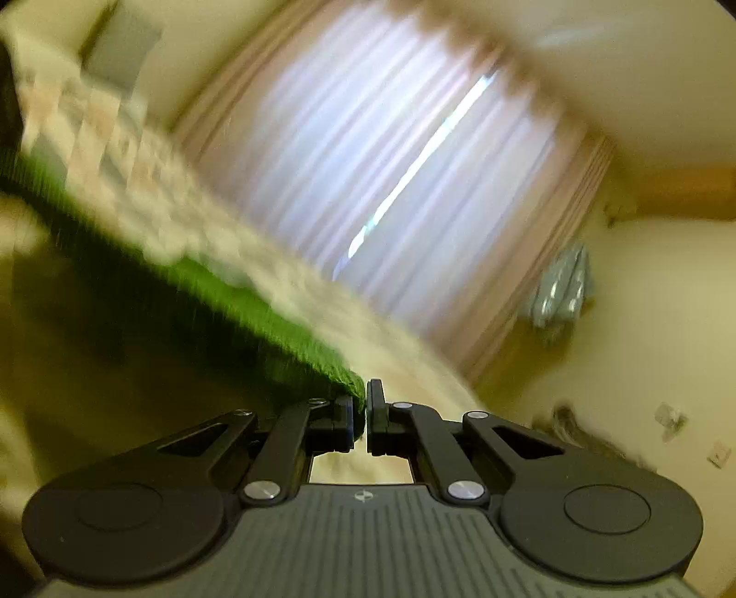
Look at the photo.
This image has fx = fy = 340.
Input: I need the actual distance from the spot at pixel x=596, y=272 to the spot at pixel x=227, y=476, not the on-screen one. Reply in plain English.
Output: The distance of the spot at pixel x=596, y=272 from the spot at pixel x=227, y=476 is about 2.57 m.
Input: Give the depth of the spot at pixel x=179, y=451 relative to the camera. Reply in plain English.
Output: The spot at pixel x=179, y=451 appears at a camera distance of 0.07 m.
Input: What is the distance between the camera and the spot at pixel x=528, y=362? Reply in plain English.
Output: Seen from the camera, the spot at pixel x=528, y=362 lies at a depth of 2.17 m.
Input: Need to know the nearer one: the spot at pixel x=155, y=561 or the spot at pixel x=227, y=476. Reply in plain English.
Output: The spot at pixel x=155, y=561 and the spot at pixel x=227, y=476 differ in depth, and the closer of them is the spot at pixel x=155, y=561.
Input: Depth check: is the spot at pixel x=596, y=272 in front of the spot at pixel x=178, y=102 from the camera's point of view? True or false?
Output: false
